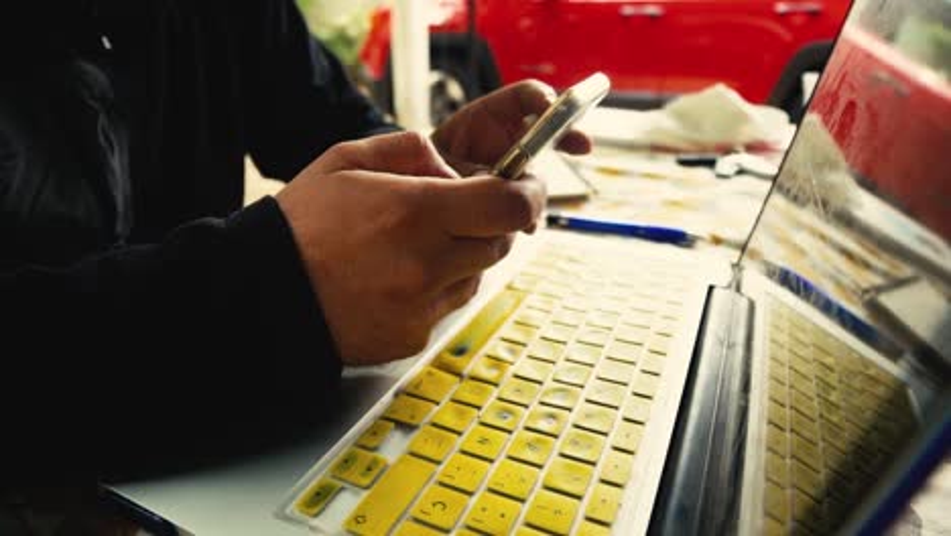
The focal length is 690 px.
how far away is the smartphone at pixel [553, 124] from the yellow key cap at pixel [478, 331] Roughly 146 mm in a straight line.
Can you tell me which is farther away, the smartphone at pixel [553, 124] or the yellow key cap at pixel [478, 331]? The yellow key cap, by depth.
